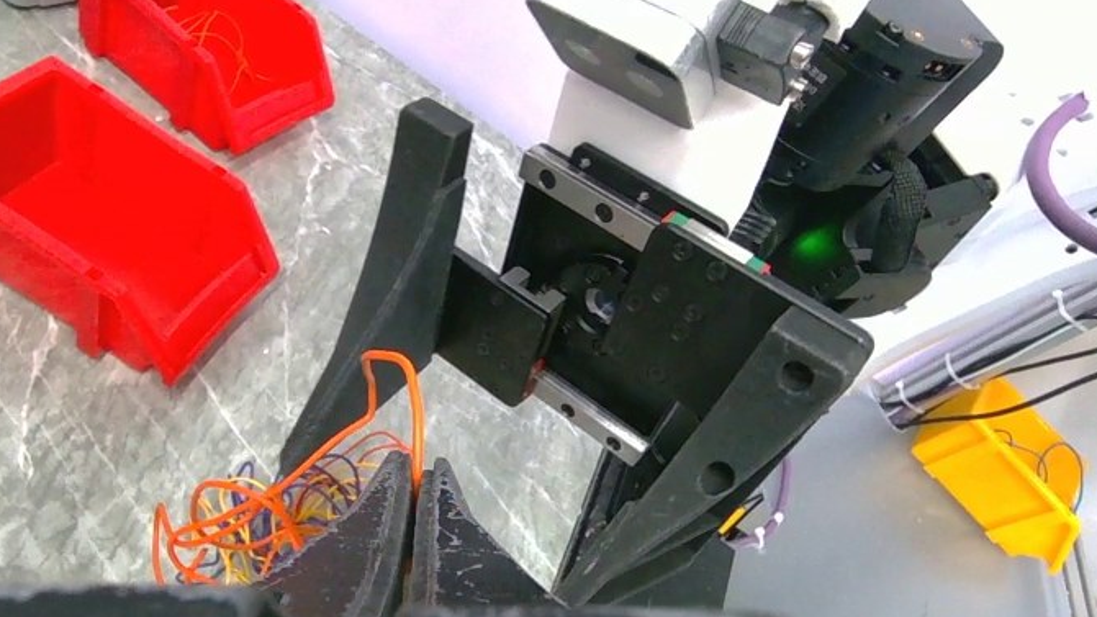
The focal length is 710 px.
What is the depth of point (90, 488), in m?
0.388
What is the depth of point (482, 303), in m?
0.239
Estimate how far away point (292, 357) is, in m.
0.486
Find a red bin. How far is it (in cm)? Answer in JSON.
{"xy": [79, 207], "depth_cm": 47.2}
